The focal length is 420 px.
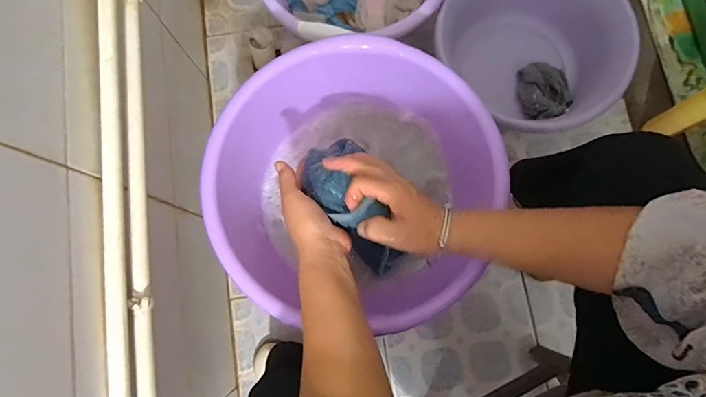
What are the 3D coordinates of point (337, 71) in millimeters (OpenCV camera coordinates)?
(-21, -175, 582)

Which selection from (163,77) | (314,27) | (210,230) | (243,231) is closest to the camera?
(210,230)

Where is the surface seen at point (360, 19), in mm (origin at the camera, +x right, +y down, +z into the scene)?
(16, -387, 914)

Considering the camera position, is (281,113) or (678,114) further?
(678,114)

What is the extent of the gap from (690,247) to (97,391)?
1.761 feet

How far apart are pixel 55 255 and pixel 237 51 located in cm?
67.7

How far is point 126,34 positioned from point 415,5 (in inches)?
23.19

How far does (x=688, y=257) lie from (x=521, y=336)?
560 mm

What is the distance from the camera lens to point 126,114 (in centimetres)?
50.5

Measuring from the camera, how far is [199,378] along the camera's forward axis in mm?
666

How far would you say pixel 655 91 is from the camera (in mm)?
882

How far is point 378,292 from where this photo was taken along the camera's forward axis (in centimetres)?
59.6

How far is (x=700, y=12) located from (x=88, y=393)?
121.5cm

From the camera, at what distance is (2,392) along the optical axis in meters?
0.319

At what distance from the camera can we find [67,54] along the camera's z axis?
1.489ft

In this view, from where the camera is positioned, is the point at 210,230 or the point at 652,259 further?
the point at 210,230

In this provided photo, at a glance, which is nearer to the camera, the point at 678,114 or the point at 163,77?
the point at 163,77

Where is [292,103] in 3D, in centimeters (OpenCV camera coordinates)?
(-8.7, -13.6, 60.2)

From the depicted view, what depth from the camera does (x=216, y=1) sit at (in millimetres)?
979

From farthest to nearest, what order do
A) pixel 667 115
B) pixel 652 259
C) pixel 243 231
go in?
pixel 667 115, pixel 243 231, pixel 652 259

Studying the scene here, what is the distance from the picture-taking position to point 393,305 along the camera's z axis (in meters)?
0.595

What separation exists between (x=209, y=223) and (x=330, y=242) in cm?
16.1

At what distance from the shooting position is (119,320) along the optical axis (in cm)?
44.9
